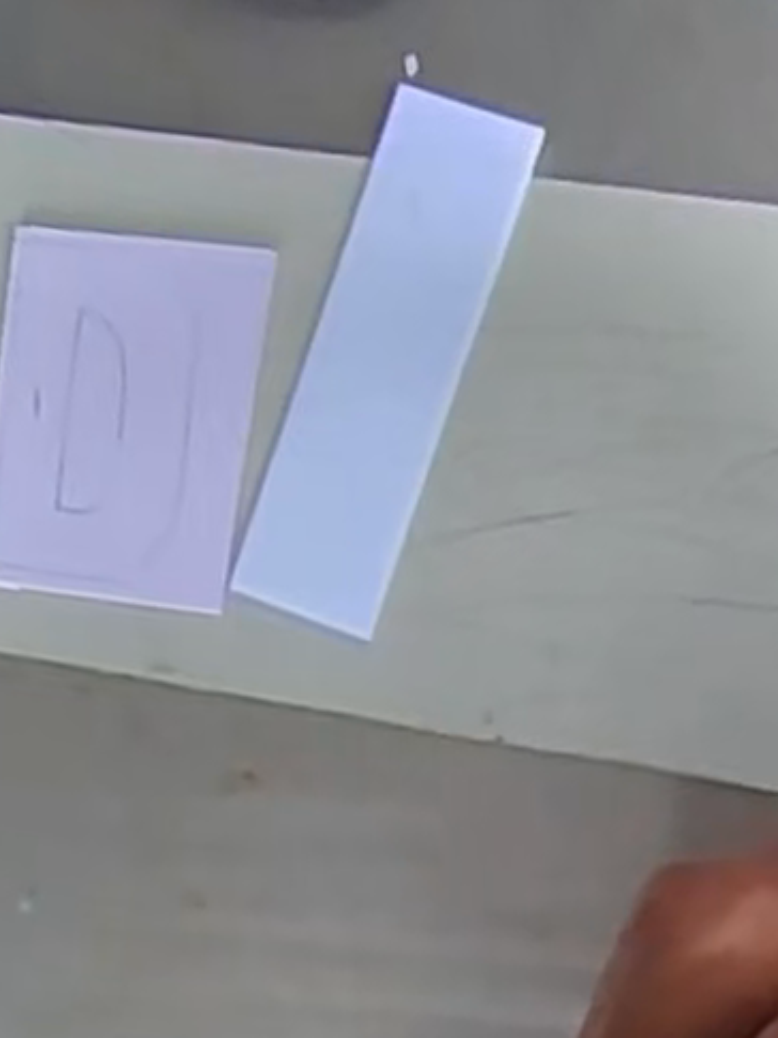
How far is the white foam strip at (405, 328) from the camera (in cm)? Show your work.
Edges: (469, 103), (296, 616)
True size ≈ 13.5 cm
Size in pixels = sqrt((469 - 296)^2 + (616 - 103)^2) = 541 px
Focal length ≈ 1690 px
Distance = focal length * true size / size in pixels = 1690 * 13.5 / 541 = 42.2 cm
